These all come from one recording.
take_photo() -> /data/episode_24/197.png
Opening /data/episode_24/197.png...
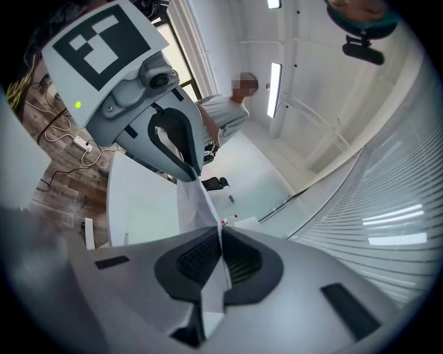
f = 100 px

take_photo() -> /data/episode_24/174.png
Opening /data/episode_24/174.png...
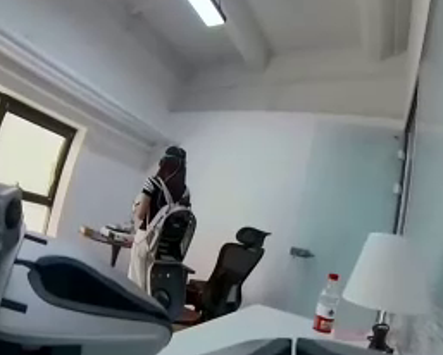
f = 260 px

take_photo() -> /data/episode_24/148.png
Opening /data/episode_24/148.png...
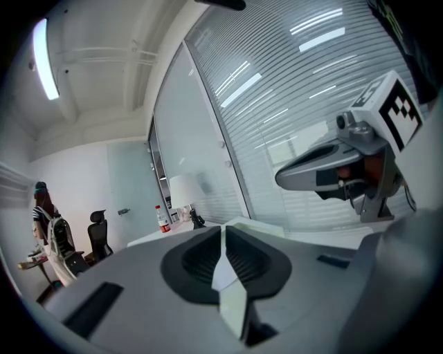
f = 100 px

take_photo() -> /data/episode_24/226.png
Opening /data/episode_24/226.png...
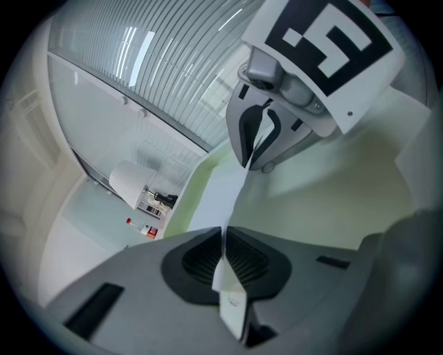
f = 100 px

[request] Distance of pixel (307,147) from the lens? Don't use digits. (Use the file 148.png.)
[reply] Twenty-five centimetres.
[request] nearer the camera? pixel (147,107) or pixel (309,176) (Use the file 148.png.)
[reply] Pixel (309,176).
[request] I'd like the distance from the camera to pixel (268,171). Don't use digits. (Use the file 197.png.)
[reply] Two hundred eighteen centimetres.
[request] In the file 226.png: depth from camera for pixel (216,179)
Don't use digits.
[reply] Twenty-nine centimetres.
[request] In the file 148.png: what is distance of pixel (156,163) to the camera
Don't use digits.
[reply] One hundred fifty-eight centimetres.
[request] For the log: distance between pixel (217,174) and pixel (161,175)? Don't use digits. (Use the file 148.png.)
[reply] One hundred forty-five centimetres.
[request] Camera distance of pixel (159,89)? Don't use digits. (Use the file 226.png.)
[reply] Twenty-two centimetres.
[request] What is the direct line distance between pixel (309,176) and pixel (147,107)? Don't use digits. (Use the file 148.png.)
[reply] Two hundred one centimetres.
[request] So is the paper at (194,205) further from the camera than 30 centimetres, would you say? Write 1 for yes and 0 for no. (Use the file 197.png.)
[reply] 0
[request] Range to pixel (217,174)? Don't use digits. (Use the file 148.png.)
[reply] Fifty-four centimetres.
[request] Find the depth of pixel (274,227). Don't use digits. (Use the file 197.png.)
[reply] Seventy-eight centimetres.
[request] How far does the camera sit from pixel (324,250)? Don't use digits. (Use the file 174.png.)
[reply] One hundred seventy-three centimetres.
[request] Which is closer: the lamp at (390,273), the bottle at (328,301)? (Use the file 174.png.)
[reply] The lamp.
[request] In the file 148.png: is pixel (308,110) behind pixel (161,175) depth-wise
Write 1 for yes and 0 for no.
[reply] 0
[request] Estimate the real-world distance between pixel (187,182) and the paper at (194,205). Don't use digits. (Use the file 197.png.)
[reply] Three centimetres.
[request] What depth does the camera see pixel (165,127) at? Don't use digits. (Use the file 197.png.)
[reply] Twelve centimetres.
